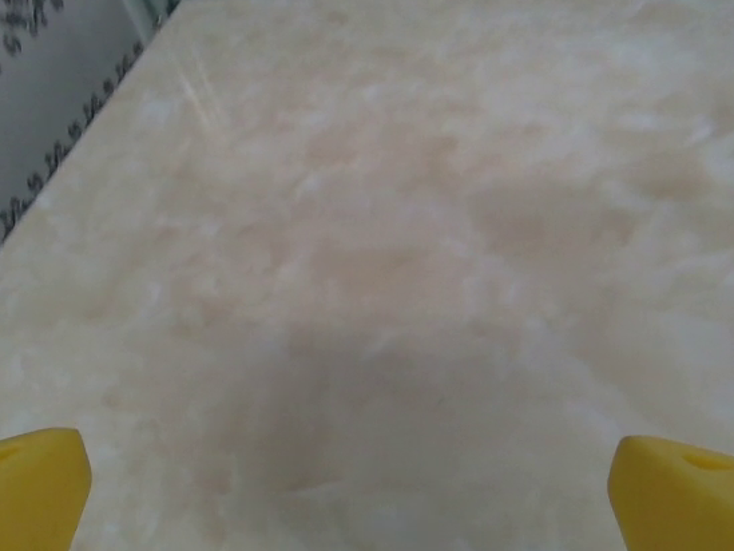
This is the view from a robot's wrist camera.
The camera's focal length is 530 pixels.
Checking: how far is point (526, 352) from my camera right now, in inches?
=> 8.4 inches
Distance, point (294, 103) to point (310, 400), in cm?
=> 20.2 centimeters
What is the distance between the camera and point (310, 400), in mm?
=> 213 millimeters
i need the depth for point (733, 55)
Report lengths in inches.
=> 11.8 inches
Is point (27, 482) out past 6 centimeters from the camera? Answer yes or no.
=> yes
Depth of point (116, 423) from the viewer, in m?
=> 0.218 meters
